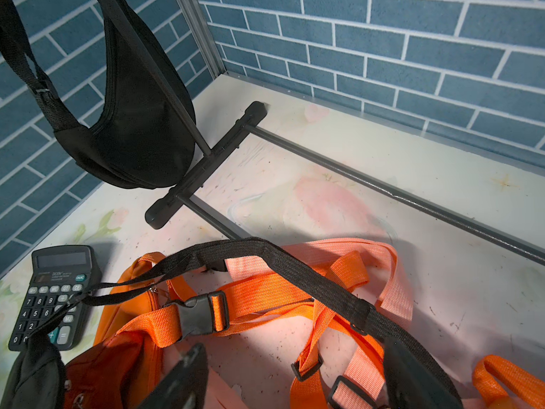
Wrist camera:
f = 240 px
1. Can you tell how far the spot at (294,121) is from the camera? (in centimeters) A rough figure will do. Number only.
49
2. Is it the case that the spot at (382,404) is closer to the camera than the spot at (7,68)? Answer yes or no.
yes
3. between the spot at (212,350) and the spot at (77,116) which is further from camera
spot at (77,116)
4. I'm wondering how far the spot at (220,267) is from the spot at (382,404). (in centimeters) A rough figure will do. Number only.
25
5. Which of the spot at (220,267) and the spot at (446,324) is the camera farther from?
spot at (220,267)
